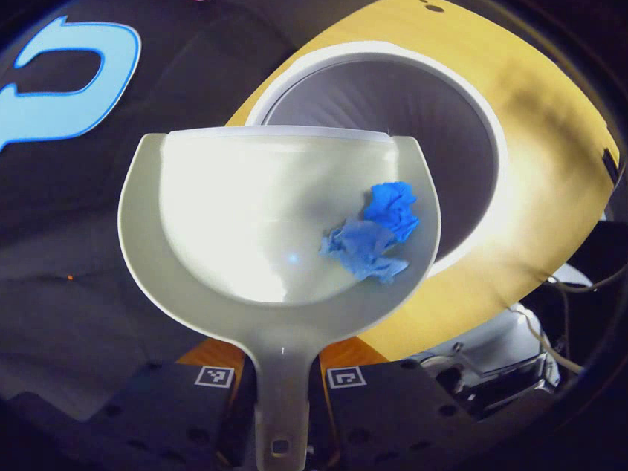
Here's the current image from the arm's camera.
**i need the depth for pixel (98, 278)**
It's roughly 50.0 centimetres from the lens.

**Are the camera and the dustpan at pixel (251, 206) separated by more than 31 centimetres? (Y/N)**
N

**How long would a straight line from pixel (250, 221) to pixel (241, 273) be?**
That's roughly 3.7 centimetres.

**I'd like to know which is nearer the camera: pixel (278, 278) or pixel (385, 173).**
Pixel (278, 278) sits closer.

**Can you tell how far pixel (250, 221) is from the camera?**
The depth is 14.3 centimetres.

**Depth to pixel (251, 183), please.**
That's 14.3 centimetres.

**depth from camera for pixel (261, 256)**
That's 14.2 centimetres.

